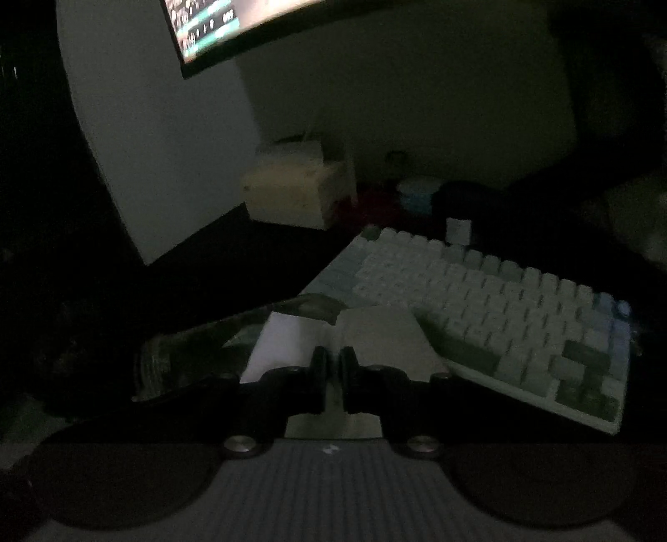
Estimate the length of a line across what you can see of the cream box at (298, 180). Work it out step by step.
Physical span ≈ 12.6 cm
Edge pixels: (293, 226), (304, 139)
Span in pixels = √((304 − 293)² + (226 − 139)²) = 88 px
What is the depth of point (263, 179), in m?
0.440
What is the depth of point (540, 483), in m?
0.037
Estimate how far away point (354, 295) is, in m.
0.289
